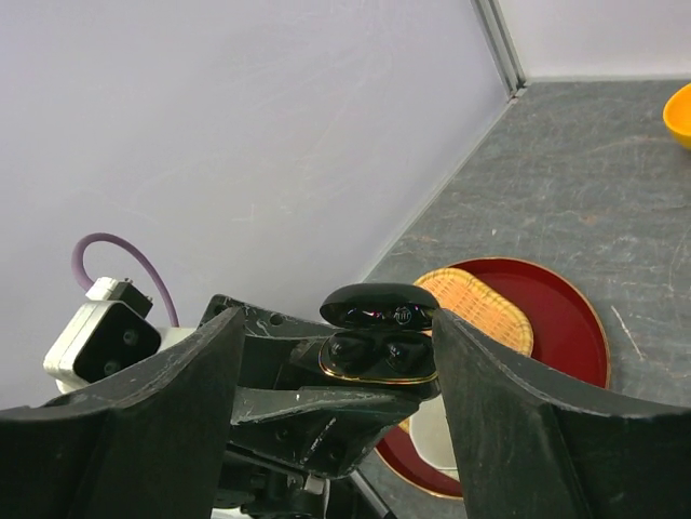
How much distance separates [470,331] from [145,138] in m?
0.55

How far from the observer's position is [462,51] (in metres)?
0.77

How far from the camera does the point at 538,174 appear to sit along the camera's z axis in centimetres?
64.5

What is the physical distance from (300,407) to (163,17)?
526 millimetres

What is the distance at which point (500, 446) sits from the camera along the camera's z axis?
0.09 metres

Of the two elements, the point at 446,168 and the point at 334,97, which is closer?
the point at 334,97

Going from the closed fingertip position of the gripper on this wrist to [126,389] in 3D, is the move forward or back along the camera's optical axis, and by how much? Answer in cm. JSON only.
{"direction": "back", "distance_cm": 6.9}

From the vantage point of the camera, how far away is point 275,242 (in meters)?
0.70

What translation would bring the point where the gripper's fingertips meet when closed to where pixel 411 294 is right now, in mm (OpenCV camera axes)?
(30, -7, 23)

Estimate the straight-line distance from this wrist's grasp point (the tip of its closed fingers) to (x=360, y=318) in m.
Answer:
0.03

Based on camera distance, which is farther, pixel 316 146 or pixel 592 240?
pixel 316 146

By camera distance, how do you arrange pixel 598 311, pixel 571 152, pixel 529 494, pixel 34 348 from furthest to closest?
pixel 571 152 → pixel 34 348 → pixel 598 311 → pixel 529 494

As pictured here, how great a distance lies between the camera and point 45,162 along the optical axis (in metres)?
0.50

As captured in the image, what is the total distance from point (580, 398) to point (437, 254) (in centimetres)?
60.4

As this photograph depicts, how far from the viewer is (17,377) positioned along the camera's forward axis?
0.56 m

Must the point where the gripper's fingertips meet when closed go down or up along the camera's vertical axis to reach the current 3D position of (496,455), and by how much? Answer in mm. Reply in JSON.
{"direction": "down", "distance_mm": 21}

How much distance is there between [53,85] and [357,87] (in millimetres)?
418

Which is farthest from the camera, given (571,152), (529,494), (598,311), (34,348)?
(571,152)

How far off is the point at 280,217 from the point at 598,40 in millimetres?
587

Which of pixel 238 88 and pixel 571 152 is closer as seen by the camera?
pixel 238 88

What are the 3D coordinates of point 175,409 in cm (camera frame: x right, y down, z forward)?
(-3.5, 3.1, 8.8)

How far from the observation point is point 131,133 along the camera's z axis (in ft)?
1.75

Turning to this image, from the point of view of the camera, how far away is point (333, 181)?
28.17 inches

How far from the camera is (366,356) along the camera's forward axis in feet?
0.57

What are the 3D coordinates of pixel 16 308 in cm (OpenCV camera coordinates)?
(-41.6, 6.2, 53.2)

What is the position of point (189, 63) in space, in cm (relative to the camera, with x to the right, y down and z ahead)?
(-20.0, -25.5, 54.4)

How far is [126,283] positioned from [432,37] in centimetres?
69.0
